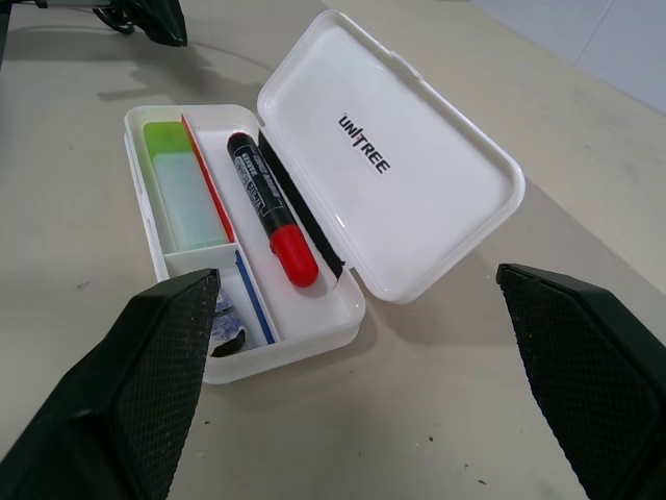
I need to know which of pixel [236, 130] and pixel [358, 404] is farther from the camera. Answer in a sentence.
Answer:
Comparing how far pixel [236, 130] and pixel [358, 404] are from the camera, the farther is pixel [236, 130].
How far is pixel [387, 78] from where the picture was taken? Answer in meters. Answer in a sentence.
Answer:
Seen from the camera, pixel [387, 78] lies at a depth of 0.227 m.
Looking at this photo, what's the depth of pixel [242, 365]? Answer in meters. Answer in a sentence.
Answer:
From where the picture was taken, pixel [242, 365] is about 0.176 m away.
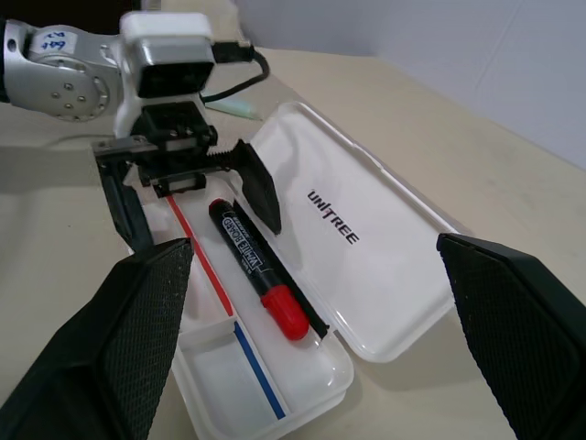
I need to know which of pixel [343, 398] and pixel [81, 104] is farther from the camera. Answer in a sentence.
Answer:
Comparing how far pixel [343, 398] and pixel [81, 104] are from the camera, the farther is pixel [81, 104].
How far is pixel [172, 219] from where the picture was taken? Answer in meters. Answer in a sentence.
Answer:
Seen from the camera, pixel [172, 219] lies at a depth of 0.276 m.
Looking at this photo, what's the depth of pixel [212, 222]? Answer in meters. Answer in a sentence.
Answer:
From where the picture was taken, pixel [212, 222] is about 0.284 m away.
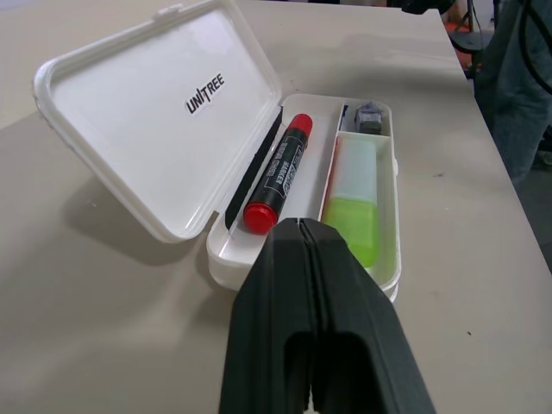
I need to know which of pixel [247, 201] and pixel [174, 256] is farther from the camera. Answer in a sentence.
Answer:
Comparing how far pixel [247, 201] and pixel [174, 256] are from the camera, the farther is pixel [247, 201].
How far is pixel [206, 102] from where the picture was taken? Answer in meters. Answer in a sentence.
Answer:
Seen from the camera, pixel [206, 102] lies at a depth of 0.219 m.
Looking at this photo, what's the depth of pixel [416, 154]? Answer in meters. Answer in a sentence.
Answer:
From where the picture was taken, pixel [416, 154] is about 0.264 m away.
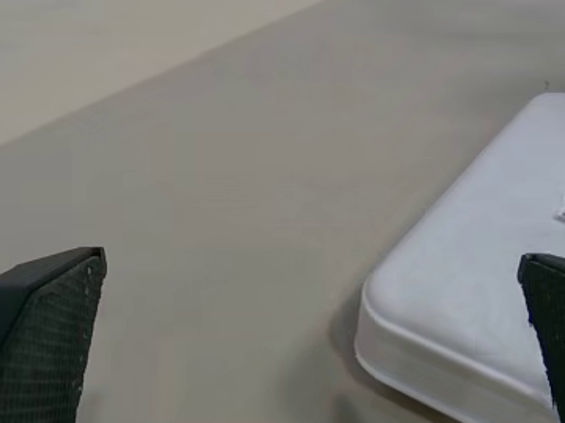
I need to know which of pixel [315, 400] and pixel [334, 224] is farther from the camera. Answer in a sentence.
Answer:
Comparing how far pixel [315, 400] and pixel [334, 224] are from the camera, the farther is pixel [334, 224].
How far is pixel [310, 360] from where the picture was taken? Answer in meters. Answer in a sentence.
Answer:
Seen from the camera, pixel [310, 360] lies at a depth of 0.190 m.
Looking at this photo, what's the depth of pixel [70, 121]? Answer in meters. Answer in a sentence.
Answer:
From where the picture was taken, pixel [70, 121] is about 0.336 m away.
